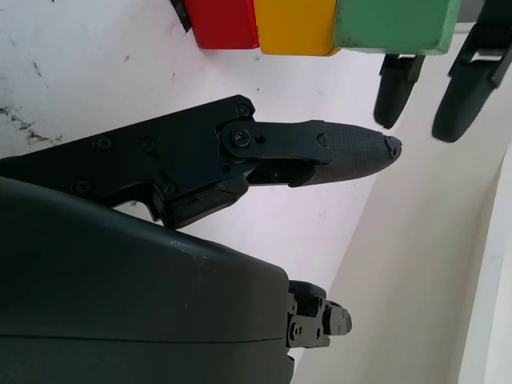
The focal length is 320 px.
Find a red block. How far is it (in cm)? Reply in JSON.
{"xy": [222, 23], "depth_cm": 18.0}
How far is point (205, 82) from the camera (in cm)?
22.3
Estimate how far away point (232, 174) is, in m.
0.087
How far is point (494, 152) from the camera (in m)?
0.800
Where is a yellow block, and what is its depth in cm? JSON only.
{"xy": [294, 27], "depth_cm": 16.8}
